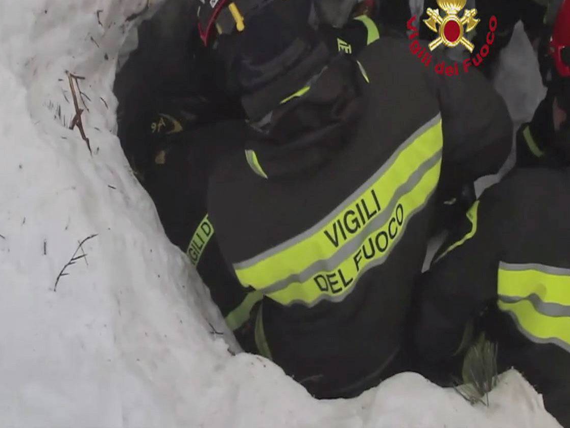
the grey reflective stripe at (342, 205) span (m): 0.50
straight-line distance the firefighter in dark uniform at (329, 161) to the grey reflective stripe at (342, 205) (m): 0.09
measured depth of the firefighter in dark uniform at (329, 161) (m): 1.78
